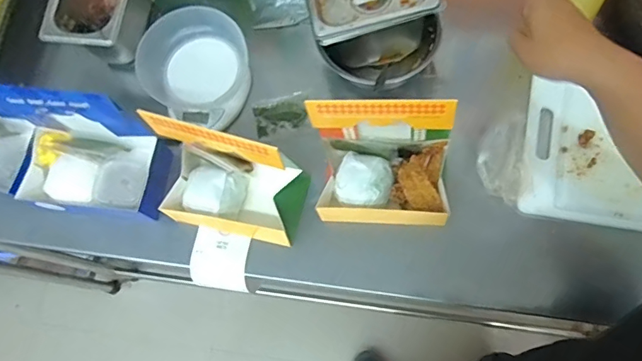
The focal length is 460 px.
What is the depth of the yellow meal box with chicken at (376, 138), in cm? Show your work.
Opposite edges: (304, 108), (457, 108)
Physical size: about 19.5 cm
Size in the image = 457 - 304 = 153 px
Depth = focal length * physical size / size in the image = 460 * 19.5 / 153 = 58.6 cm
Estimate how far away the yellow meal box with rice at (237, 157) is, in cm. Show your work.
Opposite edges: (154, 132), (309, 176)
Physical size: about 20.8 cm
Size in the image = sqrt((309 - 154)^2 + (176 - 132)^2) = 161 px
Depth = focal length * physical size / size in the image = 460 * 20.8 / 161 = 59.4 cm
